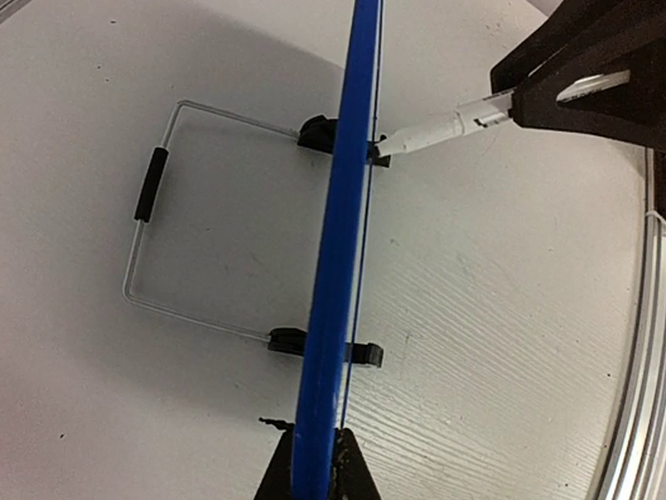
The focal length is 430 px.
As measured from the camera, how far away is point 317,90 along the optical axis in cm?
35.3

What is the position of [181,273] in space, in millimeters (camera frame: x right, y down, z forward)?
(-100, 16, 270)

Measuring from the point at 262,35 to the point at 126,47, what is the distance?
125 millimetres

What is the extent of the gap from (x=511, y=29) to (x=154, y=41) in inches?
17.62

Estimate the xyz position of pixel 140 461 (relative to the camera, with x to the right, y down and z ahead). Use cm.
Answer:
(-11.6, 13.1, 22.3)

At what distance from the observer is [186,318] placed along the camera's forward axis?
0.857ft

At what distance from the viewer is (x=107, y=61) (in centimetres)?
30.3

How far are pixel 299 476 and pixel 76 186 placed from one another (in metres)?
0.280

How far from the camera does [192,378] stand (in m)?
0.251

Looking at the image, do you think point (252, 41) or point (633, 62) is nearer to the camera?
point (633, 62)

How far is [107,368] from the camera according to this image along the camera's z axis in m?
0.236

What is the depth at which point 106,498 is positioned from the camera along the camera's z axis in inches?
8.20

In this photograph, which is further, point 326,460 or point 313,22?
point 313,22

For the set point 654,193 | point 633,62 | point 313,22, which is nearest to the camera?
point 633,62

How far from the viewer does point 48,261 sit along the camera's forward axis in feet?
0.798

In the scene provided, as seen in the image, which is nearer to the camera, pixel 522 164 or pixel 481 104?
pixel 481 104

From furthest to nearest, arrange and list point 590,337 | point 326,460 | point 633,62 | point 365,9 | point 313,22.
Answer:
point 313,22, point 590,337, point 633,62, point 365,9, point 326,460

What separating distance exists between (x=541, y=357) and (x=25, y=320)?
15.50 inches

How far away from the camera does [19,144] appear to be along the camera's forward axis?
0.259 metres

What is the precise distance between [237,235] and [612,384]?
372mm

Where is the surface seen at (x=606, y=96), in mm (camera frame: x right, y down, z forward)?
(106, -57, 135)

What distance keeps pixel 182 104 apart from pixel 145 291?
0.150 m

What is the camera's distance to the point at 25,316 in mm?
227
